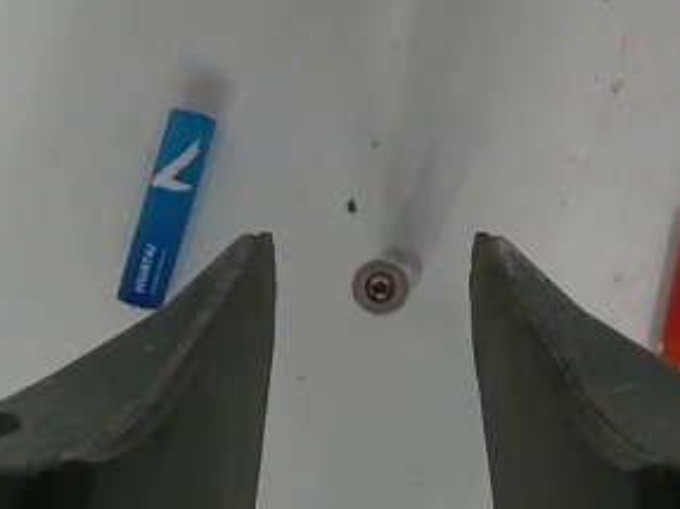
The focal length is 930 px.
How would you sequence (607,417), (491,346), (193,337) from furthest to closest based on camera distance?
(491,346)
(193,337)
(607,417)

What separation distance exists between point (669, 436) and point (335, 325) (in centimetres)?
13.2

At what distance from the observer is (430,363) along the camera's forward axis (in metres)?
0.201

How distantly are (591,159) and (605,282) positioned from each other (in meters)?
0.026

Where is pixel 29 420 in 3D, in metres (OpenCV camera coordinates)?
(-0.026, 0.014, 0.082)

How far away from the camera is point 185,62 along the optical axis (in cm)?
20.5

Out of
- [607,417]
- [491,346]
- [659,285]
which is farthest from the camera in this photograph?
[659,285]

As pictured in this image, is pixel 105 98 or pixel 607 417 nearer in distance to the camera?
pixel 607 417

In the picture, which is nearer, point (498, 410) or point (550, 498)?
point (550, 498)

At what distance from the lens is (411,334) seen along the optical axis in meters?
0.201

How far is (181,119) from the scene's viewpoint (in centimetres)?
19.8

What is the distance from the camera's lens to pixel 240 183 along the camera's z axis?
0.671ft

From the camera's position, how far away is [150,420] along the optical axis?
0.082 meters

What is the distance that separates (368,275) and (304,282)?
0.046 feet

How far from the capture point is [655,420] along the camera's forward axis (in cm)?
7.8

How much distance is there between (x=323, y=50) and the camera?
0.201 metres

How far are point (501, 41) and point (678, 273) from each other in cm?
6.1

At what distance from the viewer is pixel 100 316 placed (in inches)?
8.26

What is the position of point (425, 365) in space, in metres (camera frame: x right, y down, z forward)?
(0.018, 0.023, 0.201)

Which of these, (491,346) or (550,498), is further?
(491,346)

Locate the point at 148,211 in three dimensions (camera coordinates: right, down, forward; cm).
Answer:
(-4.1, -0.9, 20.0)
